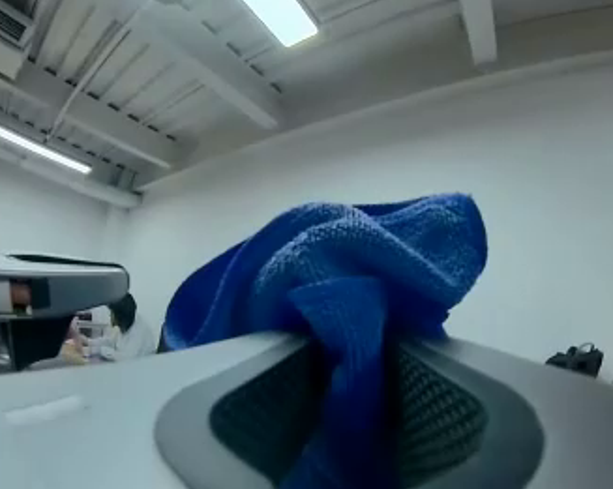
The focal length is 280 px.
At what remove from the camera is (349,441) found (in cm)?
10.5

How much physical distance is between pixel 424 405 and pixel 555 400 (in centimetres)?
4.0

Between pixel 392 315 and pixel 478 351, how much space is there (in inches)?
1.28

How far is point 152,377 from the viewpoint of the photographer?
6.8 centimetres

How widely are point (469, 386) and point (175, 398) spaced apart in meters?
0.067

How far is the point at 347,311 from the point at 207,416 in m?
0.052

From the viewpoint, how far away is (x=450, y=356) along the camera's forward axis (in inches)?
3.02

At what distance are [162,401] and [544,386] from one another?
87mm

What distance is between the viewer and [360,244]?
94mm

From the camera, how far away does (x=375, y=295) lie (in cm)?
9.5

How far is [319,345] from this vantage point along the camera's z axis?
99 millimetres

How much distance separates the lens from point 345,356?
0.318 feet

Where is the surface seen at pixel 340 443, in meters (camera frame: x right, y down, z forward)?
(0.010, 0.080, 0.106)

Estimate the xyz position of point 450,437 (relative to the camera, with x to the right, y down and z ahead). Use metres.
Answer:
(0.036, 0.055, 0.066)

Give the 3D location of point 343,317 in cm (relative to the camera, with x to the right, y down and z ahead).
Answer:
(1.2, 2.4, 9.3)

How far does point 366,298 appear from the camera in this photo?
0.094 meters

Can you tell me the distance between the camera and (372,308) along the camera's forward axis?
95mm
